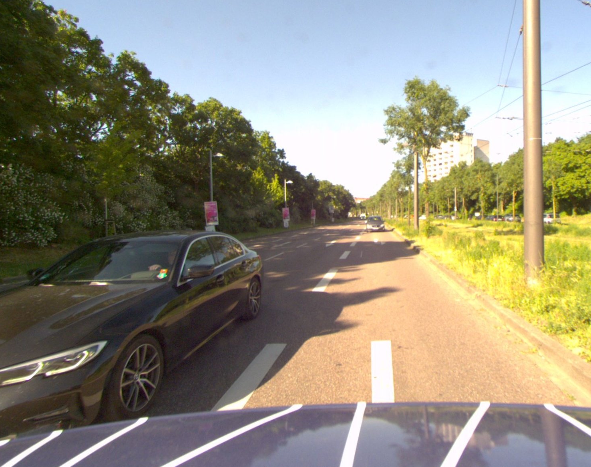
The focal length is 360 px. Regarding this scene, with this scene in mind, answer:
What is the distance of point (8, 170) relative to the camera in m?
17.6

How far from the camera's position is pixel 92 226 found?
22281 mm

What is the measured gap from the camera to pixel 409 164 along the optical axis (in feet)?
95.7

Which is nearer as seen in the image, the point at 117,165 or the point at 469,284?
the point at 469,284

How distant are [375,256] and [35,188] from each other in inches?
618

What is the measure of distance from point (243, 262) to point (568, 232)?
21209mm

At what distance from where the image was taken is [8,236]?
53.9ft

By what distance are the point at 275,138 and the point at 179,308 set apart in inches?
2192

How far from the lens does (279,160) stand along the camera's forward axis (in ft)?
190

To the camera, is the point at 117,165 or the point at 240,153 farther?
the point at 240,153

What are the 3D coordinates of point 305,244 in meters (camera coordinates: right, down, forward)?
(0.86, 0.68, 22.91)

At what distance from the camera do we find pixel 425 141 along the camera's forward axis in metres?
17.9

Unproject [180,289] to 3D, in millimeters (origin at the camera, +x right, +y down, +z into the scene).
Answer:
(-1164, 592, 4244)

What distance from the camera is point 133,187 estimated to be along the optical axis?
83.2 feet

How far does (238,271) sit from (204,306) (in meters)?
1.35

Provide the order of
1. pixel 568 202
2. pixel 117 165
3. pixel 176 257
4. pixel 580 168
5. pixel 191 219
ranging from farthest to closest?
pixel 568 202, pixel 580 168, pixel 191 219, pixel 117 165, pixel 176 257

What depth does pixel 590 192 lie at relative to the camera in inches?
1555

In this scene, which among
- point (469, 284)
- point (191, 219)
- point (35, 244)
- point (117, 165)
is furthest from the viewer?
point (191, 219)

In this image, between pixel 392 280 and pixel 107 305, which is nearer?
pixel 107 305

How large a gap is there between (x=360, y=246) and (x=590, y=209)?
145 ft

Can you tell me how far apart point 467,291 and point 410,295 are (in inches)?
45.8

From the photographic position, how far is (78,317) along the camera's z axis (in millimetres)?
3483

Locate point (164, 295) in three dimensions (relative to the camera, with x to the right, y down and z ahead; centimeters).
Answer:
(-126, 62, 403)
